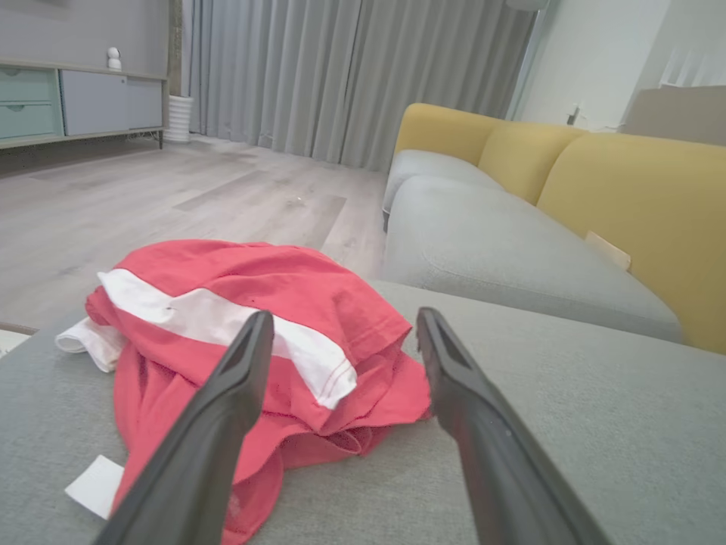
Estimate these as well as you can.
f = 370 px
Q1. What's the camera depth reading for the spot at column 209, row 248? Use meters. Tell me briefly.
A1. That's 0.33 m.

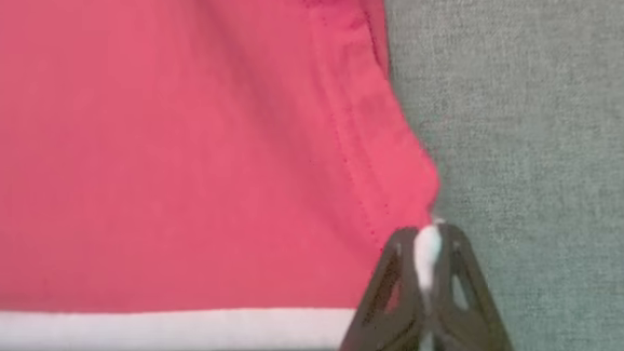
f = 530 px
Q2. What's the camera depth reading for the spot at column 203, row 3? Use meters. Tell me briefly.
A2. That's 0.21 m.

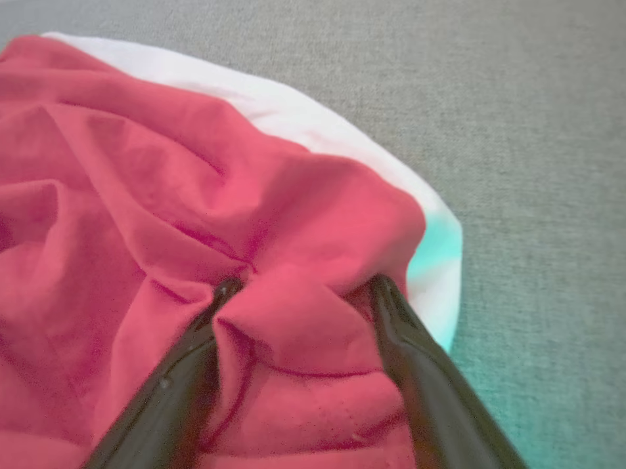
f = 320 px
Q3. What's the camera depth reading for the spot at column 14, row 385? Use meters. Tell me briefly.
A3. That's 0.08 m.

